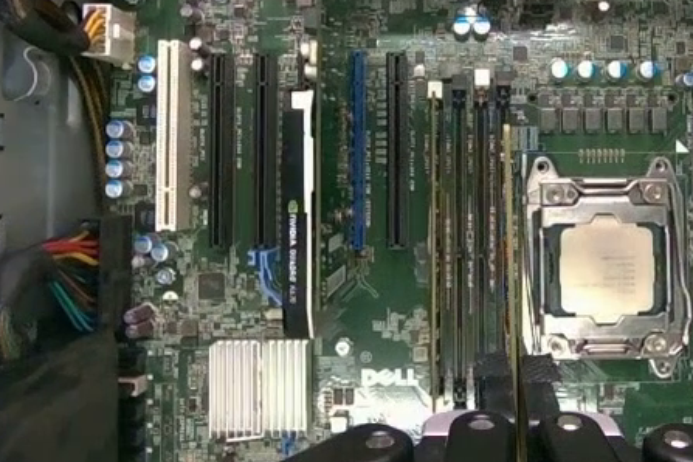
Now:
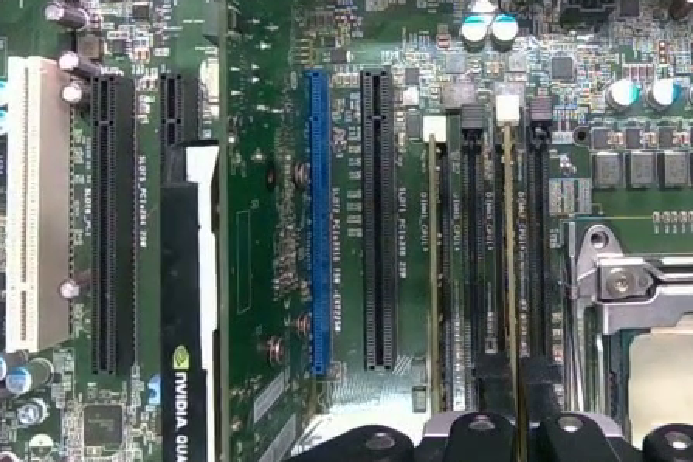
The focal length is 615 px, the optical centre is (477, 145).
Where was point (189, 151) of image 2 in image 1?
[294, 94]
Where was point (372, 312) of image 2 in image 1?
[392, 211]
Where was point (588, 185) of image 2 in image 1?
[536, 131]
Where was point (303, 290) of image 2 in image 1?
[350, 191]
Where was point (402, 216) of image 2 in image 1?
[412, 150]
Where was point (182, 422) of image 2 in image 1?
[293, 242]
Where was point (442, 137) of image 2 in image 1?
[440, 95]
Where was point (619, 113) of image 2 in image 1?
[557, 84]
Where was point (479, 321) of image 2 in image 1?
[463, 220]
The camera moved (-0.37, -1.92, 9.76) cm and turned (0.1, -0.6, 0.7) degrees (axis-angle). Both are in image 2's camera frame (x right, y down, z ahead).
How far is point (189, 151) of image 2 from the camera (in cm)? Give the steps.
In image 1: (294, 94)
Lens distortion: small
Without the rotation = (294, 94) rotated by (-0.1, 0.6, -0.7) degrees = (300, 97)
Shift in x = 300 - 189 = 111 px
Pixels from centre = 300 - 477 = -177 px
Depth = (focal length × move right - pixels from centre × move ahead) / shift = (615 × (-0.37) - (-177) × 9.76) / 111 = (-227.55 - (-1727.52)) / 111 = 1499.97 / 111 = 13.5 cm
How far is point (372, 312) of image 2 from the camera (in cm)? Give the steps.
In image 1: (392, 211)
Lens distortion: small
Without the rotation = (392, 211) rotated by (-0.1, 0.6, -0.7) degrees = (399, 213)
Shift in y = 213 - 312 = -99 px
Pixels from centre = 213 - 145 = 68 px
Depth = (focal length × move down - pixels from centre × move ahead) / shift = (615 × (-1.92) - 68 × 9.76) / (-99) = (-1180.8 - 663.68) / (-99) = -1844.48 / (-99) = 18.6 cm
